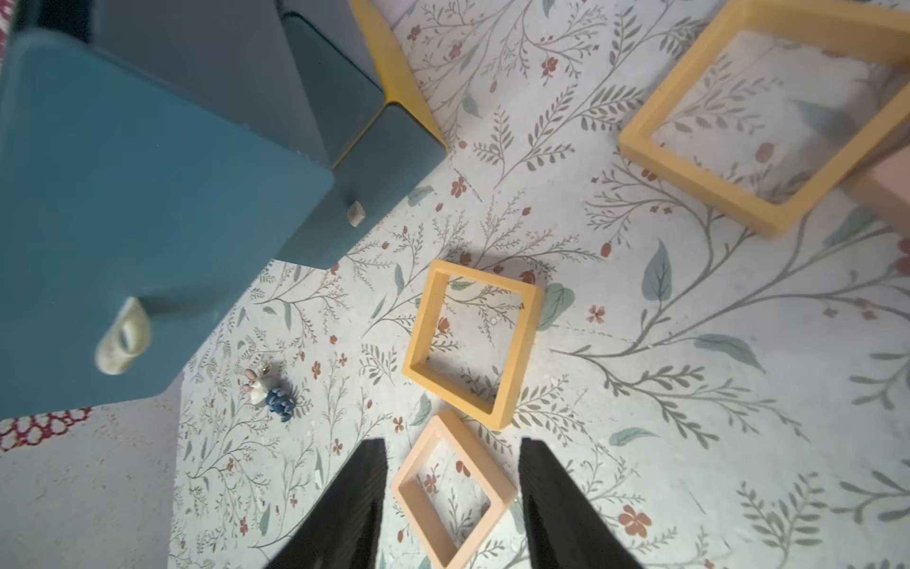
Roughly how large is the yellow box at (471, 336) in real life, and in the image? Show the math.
Physical size ~ 9.0 cm
Opposite edges: (453, 405), (489, 274)
Size in pixels = sqrt((489 - 453)**2 + (405 - 274)**2) = 136 px
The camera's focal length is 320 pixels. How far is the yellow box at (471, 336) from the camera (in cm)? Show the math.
Distance = focal length * physical size / size in pixels = 320 * 9.0 / 136 = 21.2 cm
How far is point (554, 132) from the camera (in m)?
0.23
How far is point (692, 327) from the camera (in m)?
0.17
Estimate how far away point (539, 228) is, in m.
0.23
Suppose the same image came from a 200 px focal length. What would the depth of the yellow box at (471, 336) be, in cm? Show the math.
Distance = focal length * physical size / size in pixels = 200 * 9.0 / 136 = 13.2 cm
